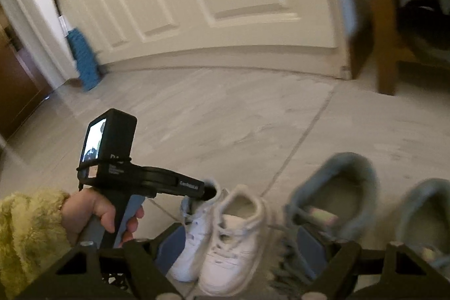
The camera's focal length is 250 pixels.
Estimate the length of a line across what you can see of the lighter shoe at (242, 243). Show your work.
Real span ≈ 6.2 cm
Edge pixels: (212, 236), (263, 248)
Span in pixels = √((263 − 212)² + (248 − 236)²) = 52 px
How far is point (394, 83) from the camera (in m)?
0.366
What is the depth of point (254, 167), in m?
0.389
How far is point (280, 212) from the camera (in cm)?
32.4
